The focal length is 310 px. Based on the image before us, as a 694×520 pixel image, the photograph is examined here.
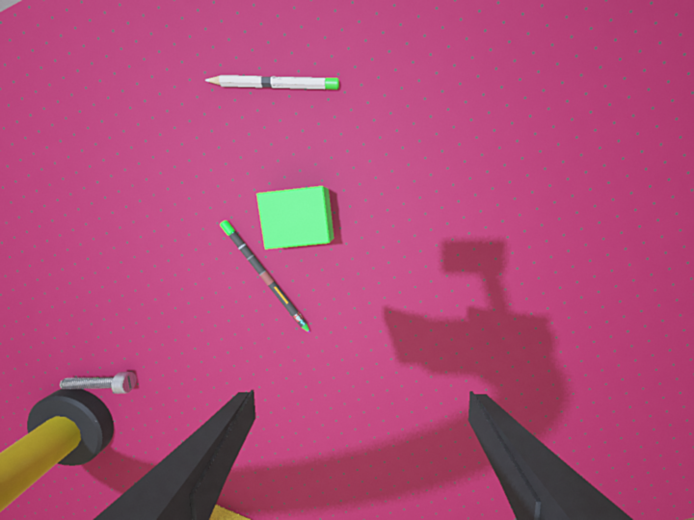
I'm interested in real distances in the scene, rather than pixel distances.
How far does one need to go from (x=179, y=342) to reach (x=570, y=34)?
0.484m

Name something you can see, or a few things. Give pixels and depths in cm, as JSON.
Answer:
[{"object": "bolt", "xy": [117, 383], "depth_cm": 33.8}, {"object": "pencil", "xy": [276, 82], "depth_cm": 28.8}, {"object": "pen", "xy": [264, 274], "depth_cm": 32.1}, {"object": "block", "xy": [296, 217], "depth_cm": 27.6}]

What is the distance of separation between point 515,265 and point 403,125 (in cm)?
17.5

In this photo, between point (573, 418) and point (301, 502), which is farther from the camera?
point (301, 502)

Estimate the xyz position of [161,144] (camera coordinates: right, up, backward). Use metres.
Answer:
(-0.185, 0.115, -0.313)

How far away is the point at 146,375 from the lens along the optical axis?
0.359 metres

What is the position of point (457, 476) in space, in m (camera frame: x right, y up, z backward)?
(0.126, -0.246, -0.357)

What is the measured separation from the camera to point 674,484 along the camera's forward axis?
34.2cm

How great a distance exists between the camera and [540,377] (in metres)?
0.331

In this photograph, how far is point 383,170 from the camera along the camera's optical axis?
304mm

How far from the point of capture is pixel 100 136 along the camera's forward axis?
1.033 feet

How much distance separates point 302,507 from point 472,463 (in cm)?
20.9

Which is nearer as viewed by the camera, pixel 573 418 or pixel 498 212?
pixel 498 212

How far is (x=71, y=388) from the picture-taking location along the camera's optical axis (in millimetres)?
350

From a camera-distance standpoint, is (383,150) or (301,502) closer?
(383,150)

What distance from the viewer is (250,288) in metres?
0.333

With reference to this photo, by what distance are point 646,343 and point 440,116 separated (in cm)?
30.8

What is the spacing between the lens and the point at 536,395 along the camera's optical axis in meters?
0.334
